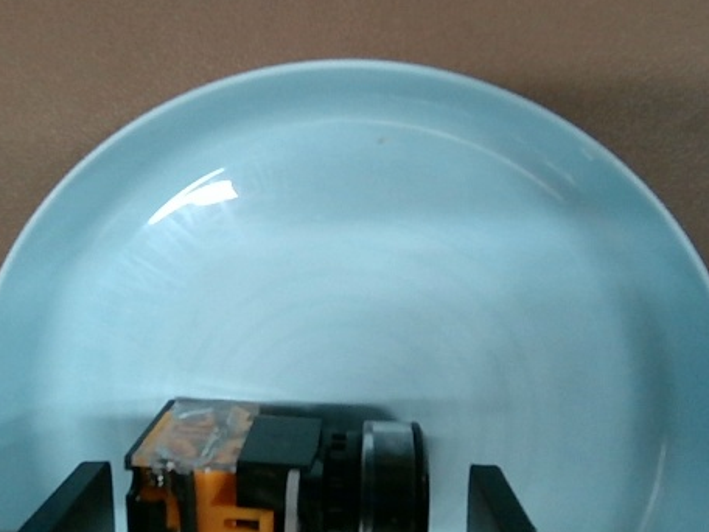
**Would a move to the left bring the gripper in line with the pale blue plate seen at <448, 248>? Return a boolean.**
False

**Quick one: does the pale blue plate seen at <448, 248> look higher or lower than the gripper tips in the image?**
Higher

